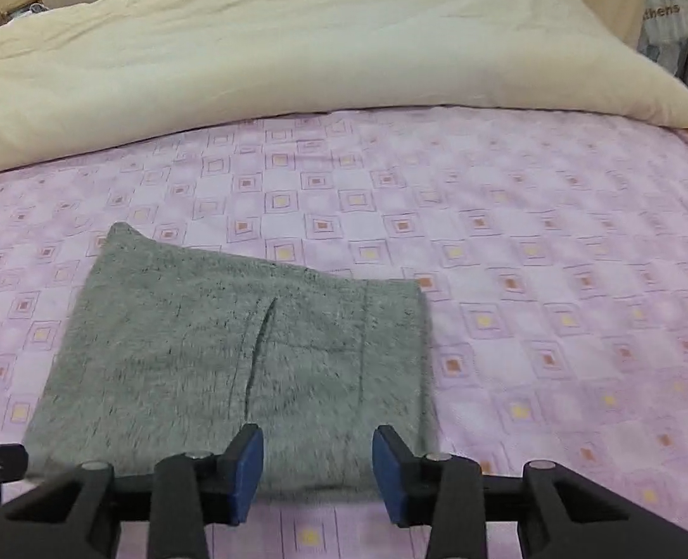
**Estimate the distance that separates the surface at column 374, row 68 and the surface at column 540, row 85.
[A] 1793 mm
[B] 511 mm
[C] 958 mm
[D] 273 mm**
D

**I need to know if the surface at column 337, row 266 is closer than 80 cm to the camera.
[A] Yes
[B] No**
A

